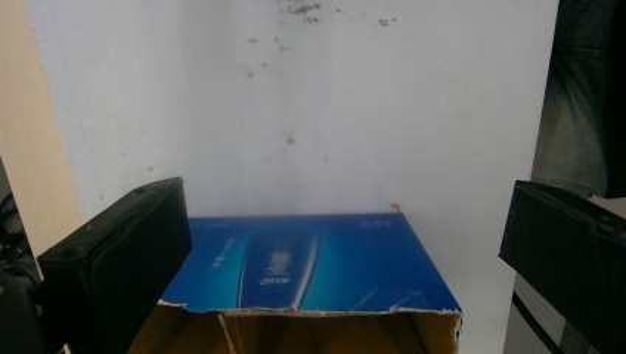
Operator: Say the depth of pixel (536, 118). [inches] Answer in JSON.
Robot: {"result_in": 12.9}
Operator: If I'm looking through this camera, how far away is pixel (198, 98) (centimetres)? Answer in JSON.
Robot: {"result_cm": 32.2}
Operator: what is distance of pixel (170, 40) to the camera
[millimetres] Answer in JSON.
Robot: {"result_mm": 307}
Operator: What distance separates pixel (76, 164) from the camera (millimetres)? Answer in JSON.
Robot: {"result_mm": 342}
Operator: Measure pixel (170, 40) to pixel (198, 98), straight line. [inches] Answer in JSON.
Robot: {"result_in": 2.3}
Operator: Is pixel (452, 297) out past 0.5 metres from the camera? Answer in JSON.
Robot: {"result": false}
